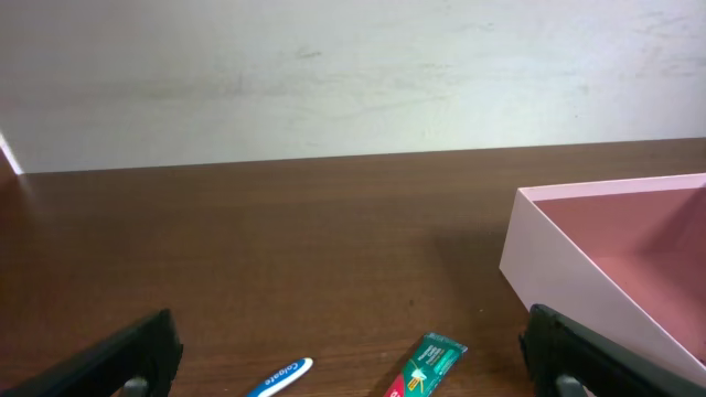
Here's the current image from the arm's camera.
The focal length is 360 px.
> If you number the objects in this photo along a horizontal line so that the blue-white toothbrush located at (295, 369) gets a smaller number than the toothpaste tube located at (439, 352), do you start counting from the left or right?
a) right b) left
b)
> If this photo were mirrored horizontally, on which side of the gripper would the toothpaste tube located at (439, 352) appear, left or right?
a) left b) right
a)
